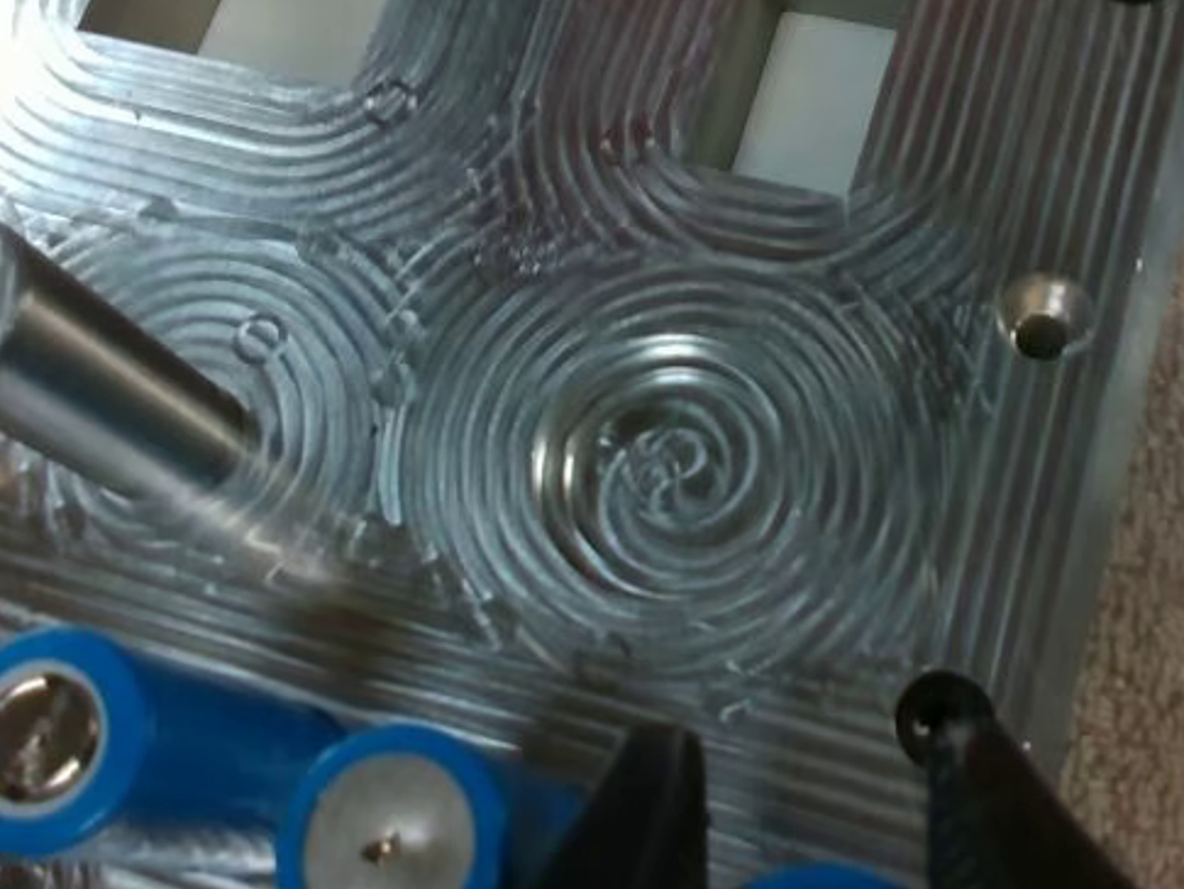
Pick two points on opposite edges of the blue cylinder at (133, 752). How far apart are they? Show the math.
Real span ≈ 1.6 cm
Edges: (99, 854), (164, 662)
Span in the image = √((164 − 99)² + (854 − 662)²) = 203 px
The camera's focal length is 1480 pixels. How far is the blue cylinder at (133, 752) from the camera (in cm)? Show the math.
Depth = focal length × real span ÷ span in the image = 1480 × 1.6 ÷ 203 = 11.7 cm
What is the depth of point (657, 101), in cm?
18.7
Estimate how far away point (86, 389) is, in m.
0.15
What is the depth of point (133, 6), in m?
0.21
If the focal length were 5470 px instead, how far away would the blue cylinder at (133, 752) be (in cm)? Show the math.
Depth = focal length × real span ÷ span in the image = 5470 × 1.6 ÷ 203 = 43.1 cm
